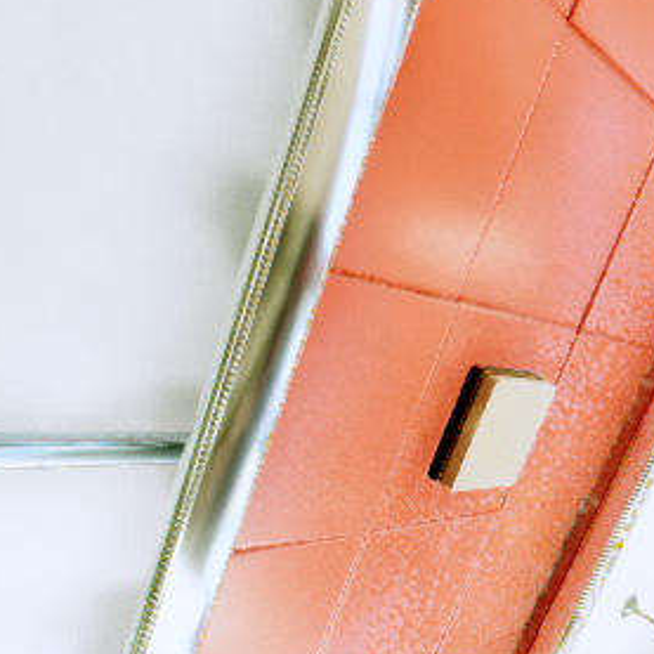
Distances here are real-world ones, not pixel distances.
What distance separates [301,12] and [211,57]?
159mm

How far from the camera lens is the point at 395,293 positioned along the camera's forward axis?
5.60ft

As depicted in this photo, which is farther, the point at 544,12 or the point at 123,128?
the point at 544,12

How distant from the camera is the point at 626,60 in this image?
193cm

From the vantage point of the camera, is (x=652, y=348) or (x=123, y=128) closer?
(x=123, y=128)

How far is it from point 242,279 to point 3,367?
0.34m

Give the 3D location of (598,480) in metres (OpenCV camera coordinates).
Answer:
(1.11, 0.62, 2.89)

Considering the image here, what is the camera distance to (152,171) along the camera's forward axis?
44.5 inches

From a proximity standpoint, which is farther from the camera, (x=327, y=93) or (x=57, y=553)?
(x=57, y=553)

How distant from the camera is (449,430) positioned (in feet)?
6.67

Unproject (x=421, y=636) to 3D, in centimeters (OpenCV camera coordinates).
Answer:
(32, 106, 245)

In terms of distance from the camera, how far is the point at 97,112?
1.06 m

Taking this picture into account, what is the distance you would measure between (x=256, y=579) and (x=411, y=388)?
1.94 feet

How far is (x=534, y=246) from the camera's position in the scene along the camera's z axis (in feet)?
6.58

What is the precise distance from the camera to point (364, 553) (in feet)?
6.66

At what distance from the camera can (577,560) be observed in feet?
9.44

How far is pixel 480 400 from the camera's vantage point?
1.98m

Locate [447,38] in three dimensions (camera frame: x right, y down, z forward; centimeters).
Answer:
(25, -54, 153)

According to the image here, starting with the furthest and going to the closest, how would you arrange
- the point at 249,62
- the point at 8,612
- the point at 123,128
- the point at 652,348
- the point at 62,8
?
the point at 652,348, the point at 8,612, the point at 249,62, the point at 123,128, the point at 62,8

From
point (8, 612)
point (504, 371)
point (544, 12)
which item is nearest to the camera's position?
point (8, 612)

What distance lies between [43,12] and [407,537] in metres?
1.60

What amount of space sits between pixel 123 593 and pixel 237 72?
0.89 m

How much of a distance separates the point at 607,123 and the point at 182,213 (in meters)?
1.31
